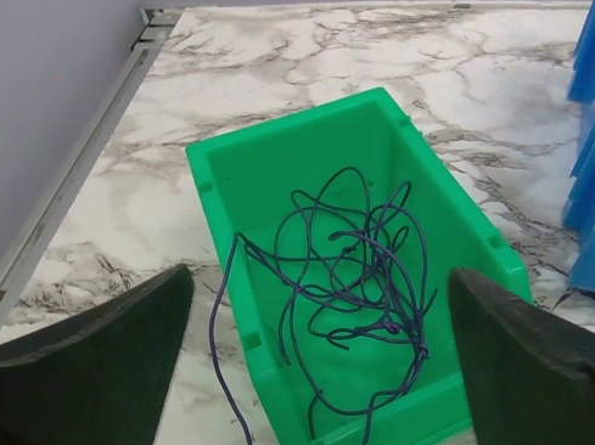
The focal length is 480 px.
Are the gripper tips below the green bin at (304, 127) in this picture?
Yes
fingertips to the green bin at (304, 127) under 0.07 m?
No
